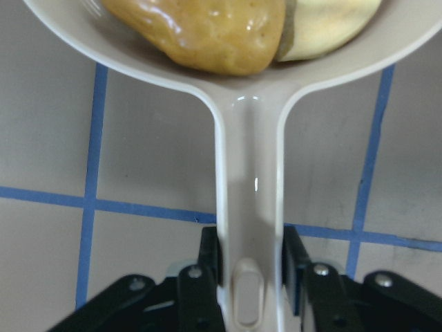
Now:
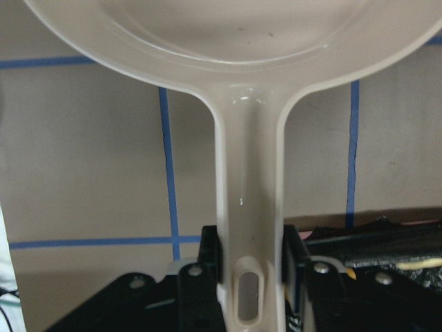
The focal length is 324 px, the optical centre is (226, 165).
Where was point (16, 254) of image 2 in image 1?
out of view
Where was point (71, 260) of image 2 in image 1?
out of view
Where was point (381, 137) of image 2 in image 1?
out of view
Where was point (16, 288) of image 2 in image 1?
out of view
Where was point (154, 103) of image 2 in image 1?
[66, 277]
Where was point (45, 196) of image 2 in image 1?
out of view
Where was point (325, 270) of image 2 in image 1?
on the gripper
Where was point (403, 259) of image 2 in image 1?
out of view
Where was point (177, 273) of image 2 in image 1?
on the gripper
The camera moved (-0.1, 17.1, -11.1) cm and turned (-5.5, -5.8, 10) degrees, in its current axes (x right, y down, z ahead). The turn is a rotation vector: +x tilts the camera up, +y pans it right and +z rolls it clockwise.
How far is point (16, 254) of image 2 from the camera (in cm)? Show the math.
Same point in image 1: out of view, so can't triangulate
Depth by eye ≈ 46.8 cm
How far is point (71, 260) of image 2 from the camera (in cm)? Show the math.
Same point in image 1: out of view, so can't triangulate
Depth by eye ≈ 46.7 cm
